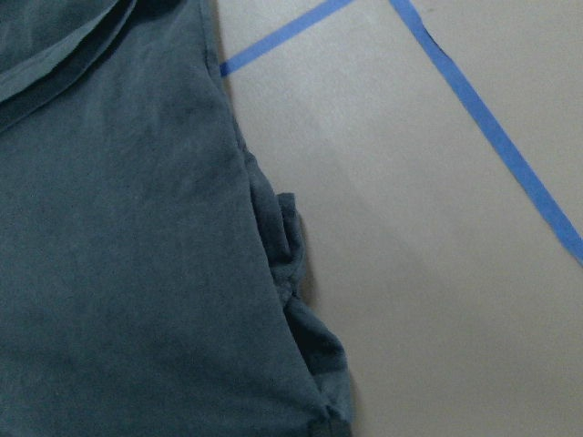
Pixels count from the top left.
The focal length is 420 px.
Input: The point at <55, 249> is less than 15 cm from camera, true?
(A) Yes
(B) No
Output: (B)
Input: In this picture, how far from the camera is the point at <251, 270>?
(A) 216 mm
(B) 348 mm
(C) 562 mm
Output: (A)
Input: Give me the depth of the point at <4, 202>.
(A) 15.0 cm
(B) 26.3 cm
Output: (B)
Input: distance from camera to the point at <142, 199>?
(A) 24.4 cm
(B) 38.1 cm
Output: (A)
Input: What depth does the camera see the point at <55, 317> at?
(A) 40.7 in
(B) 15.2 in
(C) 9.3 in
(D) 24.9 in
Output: (C)
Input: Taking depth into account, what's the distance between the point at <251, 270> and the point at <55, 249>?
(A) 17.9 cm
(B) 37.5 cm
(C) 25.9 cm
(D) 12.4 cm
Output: (D)
